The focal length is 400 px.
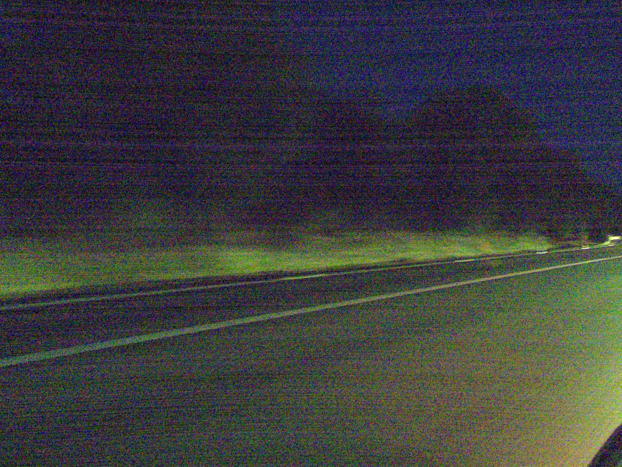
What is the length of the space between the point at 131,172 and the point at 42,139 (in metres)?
4.06

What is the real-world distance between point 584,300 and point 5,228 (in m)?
15.3

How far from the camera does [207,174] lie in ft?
47.8

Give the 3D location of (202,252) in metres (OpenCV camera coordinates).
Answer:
(-3.95, 0.67, 14.47)

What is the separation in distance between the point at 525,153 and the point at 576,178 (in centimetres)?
1461

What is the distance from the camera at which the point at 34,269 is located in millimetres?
10891

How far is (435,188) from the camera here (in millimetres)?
28162

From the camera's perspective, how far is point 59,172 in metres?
12.8

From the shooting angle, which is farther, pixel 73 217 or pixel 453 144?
pixel 453 144

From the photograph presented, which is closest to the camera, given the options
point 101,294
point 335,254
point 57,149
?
point 101,294

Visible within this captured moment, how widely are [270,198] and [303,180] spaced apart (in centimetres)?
233

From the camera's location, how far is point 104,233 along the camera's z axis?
13.3 metres

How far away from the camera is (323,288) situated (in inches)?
378

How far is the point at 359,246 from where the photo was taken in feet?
66.0

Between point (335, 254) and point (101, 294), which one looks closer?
point (101, 294)

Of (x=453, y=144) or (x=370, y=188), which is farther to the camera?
(x=453, y=144)

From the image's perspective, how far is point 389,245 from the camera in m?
21.7

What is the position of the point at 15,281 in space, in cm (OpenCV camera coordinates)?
(-748, 117, 1018)

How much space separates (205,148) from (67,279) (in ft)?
20.0

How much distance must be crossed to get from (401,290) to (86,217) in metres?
10.9

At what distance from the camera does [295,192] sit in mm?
20070

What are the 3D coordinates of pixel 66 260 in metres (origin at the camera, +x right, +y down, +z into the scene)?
(-7.12, 0.76, 11.65)

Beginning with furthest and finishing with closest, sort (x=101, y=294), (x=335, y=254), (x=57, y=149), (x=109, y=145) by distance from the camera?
(x=335, y=254), (x=109, y=145), (x=57, y=149), (x=101, y=294)
